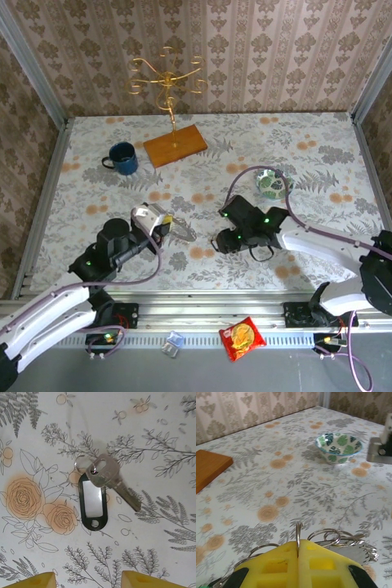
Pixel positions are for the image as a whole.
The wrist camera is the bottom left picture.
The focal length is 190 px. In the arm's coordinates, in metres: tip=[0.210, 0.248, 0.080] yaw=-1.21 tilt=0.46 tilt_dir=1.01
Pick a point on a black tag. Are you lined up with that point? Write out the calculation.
Black tag: at (92, 501)
Where the gripper would land: (111, 544)
Error right in the image ≈ -0.014 m
Error up in the image ≈ 0.035 m
Image right, in the arm's axes = (cos(yaw), sin(yaw)) = (cos(-1.21), sin(-1.21)) = (0.353, -0.936)
Image up, in the arm's axes = (-sin(yaw), cos(yaw)) = (0.936, 0.353)
Move = error right × image right + error up × image up = -0.014 × (0.353, -0.936) + 0.035 × (0.936, 0.353) = (0.028, 0.025) m
New position = tip + move = (0.210, 0.248) + (0.028, 0.025) = (0.238, 0.273) m
Distance to move = √(0.028² + 0.025²) = 0.038 m
Lined up (within 0.02 m)? 0.038 ≥ 0.02, so no
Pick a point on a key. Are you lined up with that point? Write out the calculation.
Key: at (113, 481)
Where the gripper would land: (111, 544)
Error right in the image ≈ 0.003 m
Error up in the image ≈ 0.051 m
Image right, in the arm's axes = (cos(yaw), sin(yaw)) = (cos(-1.21), sin(-1.21)) = (0.353, -0.936)
Image up, in the arm's axes = (-sin(yaw), cos(yaw)) = (0.936, 0.353)
Move = error right × image right + error up × image up = 0.003 × (0.353, -0.936) + 0.051 × (0.936, 0.353) = (0.049, 0.015) m
New position = tip + move = (0.210, 0.248) + (0.049, 0.015) = (0.259, 0.263) m
Distance to move = √(0.049² + 0.015²) = 0.051 m
Lined up (within 0.02 m)? 0.051 ≥ 0.02, so no
